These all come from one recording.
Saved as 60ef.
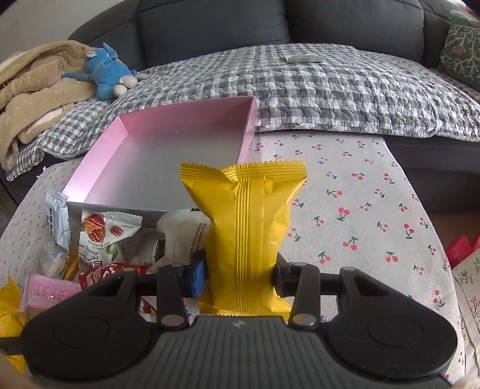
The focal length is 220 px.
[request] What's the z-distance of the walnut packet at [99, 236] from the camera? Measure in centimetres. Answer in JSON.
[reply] {"estimate_cm": 17.6}
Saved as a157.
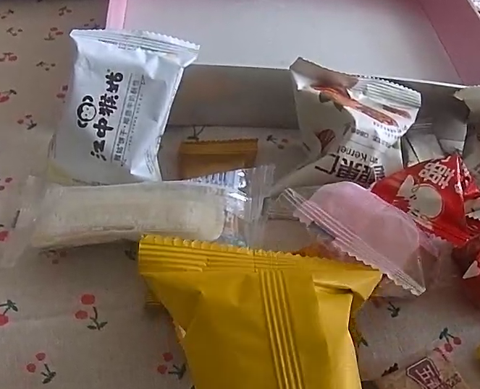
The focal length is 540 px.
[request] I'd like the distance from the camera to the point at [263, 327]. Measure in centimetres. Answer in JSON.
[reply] {"estimate_cm": 12.3}
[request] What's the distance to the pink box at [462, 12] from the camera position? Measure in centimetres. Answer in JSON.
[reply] {"estimate_cm": 36.7}
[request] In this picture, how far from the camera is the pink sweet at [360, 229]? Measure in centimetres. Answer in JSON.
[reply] {"estimate_cm": 21.1}
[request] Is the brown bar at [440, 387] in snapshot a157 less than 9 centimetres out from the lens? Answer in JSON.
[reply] {"estimate": false}
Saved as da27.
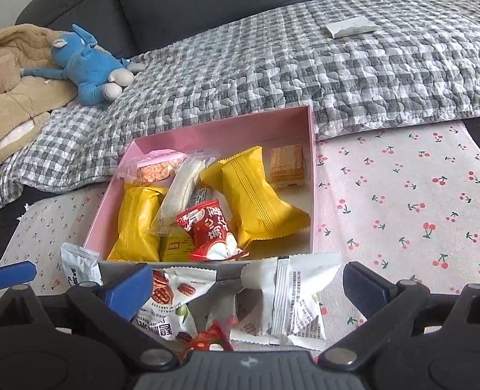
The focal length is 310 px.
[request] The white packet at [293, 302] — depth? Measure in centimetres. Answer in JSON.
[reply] {"estimate_cm": 19.7}
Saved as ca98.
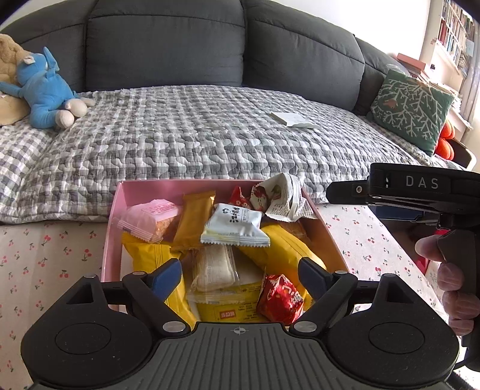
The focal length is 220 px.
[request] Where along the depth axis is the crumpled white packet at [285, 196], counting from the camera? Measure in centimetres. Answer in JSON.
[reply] {"estimate_cm": 26.0}
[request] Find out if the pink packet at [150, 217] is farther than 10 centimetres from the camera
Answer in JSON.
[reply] {"estimate": true}
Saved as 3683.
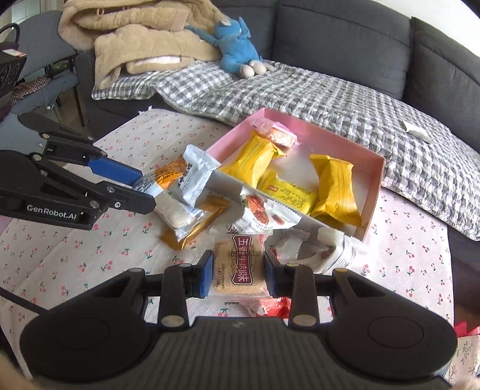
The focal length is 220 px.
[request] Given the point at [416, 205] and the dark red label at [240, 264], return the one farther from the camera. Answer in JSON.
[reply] {"estimate": "point at [416, 205]"}
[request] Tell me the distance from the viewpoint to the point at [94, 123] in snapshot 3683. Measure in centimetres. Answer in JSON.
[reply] {"estimate_cm": 85.3}
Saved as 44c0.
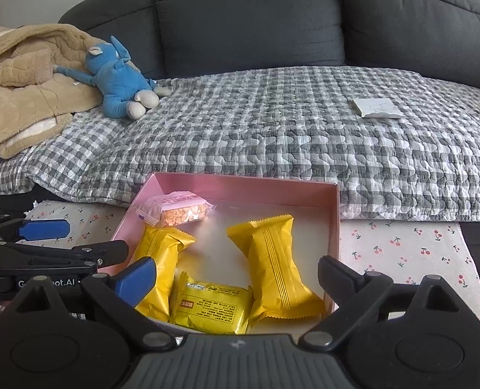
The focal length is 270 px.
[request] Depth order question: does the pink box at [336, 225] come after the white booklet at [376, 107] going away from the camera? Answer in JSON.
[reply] {"estimate": false}
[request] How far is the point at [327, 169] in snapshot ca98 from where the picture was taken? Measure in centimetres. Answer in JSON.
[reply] {"estimate_cm": 37.7}
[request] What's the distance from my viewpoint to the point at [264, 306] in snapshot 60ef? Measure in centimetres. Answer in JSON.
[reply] {"estimate_cm": 11.4}
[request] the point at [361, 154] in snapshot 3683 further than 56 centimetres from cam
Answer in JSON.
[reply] {"estimate": false}
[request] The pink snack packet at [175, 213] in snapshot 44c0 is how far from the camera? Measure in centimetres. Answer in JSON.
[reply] {"estimate_cm": 30.9}
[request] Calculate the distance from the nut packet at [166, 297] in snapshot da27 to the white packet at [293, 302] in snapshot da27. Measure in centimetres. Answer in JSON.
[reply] {"estimate_cm": 10.5}
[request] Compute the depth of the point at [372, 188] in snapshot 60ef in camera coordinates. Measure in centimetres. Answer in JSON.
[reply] {"estimate_cm": 22.2}
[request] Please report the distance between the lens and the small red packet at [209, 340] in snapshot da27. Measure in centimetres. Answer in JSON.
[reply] {"estimate_cm": 21.4}
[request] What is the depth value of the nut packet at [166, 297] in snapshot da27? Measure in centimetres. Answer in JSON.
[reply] {"estimate_cm": 23.9}
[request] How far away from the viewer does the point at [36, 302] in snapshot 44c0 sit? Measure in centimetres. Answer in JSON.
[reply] {"estimate_cm": 6.5}
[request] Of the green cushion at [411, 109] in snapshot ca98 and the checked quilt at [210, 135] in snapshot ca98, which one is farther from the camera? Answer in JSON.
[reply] {"estimate": "green cushion"}
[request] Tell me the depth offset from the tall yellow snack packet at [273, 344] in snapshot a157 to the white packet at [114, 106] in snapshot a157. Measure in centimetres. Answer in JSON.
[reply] {"estimate_cm": 12.4}
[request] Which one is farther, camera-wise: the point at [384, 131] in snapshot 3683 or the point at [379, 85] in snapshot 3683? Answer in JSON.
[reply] {"estimate": "point at [379, 85] in snapshot 3683"}
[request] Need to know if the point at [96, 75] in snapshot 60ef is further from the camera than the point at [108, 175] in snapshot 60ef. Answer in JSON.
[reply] {"estimate": true}
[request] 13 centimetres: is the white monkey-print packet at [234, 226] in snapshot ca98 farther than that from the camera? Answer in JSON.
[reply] {"estimate": true}
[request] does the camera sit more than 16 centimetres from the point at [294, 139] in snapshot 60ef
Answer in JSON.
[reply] {"estimate": true}
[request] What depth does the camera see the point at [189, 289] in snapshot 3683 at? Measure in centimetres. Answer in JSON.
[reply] {"estimate_cm": 9.6}
